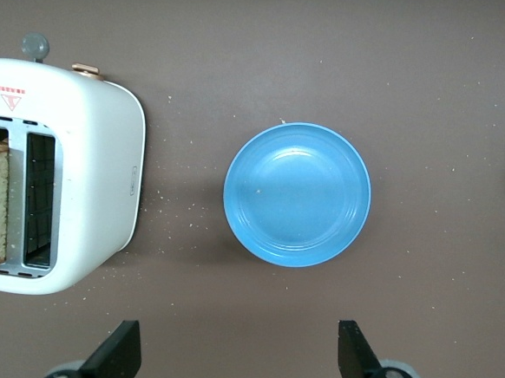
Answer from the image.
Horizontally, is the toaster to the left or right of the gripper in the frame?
left
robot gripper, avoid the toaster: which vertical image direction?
down
